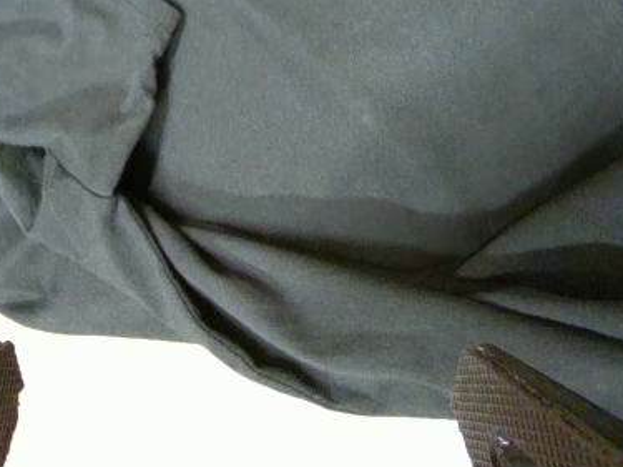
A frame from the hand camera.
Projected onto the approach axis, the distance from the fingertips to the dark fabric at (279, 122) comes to 15.0 centimetres.
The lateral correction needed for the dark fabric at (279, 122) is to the right.
